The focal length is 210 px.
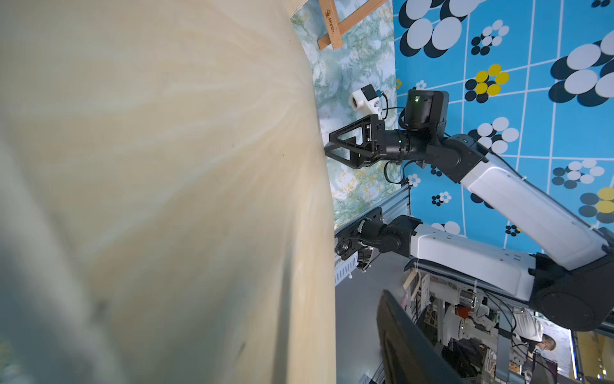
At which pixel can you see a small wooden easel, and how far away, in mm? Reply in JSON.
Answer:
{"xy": [346, 23], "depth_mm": 413}

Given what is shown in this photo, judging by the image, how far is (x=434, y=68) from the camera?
66.8 centimetres

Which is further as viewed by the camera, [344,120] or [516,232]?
[516,232]

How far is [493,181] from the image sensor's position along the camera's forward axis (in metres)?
0.334

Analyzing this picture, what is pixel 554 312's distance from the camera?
0.306 metres

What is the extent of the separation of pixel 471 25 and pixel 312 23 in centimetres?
47.2

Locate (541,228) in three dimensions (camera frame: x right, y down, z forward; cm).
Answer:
(32.4, 6.5, 31.2)

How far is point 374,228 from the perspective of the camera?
54.3 centimetres

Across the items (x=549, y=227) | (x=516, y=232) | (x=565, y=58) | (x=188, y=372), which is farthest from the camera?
(x=516, y=232)

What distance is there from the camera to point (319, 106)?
0.458 meters

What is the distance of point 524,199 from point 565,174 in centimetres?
36.6

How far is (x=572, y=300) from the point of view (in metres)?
0.290

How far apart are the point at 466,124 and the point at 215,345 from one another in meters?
0.760

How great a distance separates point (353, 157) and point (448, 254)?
0.815 ft

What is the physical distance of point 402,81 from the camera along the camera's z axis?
28.93 inches

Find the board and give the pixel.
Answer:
(166, 166)

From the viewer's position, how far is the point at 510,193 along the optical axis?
325 millimetres

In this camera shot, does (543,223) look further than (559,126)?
No

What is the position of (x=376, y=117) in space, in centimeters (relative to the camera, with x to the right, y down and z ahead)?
(10.0, -9.9, 36.4)
